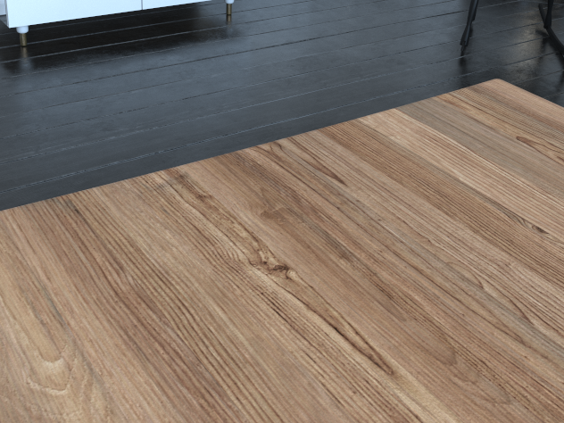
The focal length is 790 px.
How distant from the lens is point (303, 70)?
3.35 m

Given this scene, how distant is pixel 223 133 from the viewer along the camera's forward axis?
9.18 ft

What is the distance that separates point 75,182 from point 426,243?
1.70 m

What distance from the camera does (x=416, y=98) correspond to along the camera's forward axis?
3.14 m

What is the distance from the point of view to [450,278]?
92 cm

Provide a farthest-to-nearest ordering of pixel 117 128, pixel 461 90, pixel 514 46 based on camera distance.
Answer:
pixel 514 46 → pixel 117 128 → pixel 461 90

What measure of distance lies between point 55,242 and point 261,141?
184 centimetres

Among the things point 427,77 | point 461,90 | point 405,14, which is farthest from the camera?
point 405,14

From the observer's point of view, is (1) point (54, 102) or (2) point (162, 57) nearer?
(1) point (54, 102)

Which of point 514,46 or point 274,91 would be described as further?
point 514,46

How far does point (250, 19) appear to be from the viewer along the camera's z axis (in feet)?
12.8

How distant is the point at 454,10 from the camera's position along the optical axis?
166 inches

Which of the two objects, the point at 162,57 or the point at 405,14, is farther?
the point at 405,14

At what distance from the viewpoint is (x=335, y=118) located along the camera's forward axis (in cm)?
295

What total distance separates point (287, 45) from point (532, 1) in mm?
1737

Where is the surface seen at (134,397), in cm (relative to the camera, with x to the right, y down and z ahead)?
(-13, 16, 75)

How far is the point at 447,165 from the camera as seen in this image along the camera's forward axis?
3.79ft

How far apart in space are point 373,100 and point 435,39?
87 centimetres

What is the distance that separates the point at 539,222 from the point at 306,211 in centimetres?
31

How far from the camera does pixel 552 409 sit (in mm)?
759

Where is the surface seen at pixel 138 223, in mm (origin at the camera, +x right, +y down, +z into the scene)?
(-176, 13, 992)

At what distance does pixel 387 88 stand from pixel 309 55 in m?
0.47

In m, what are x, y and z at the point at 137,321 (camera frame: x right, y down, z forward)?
(-0.15, 0.11, 0.84)
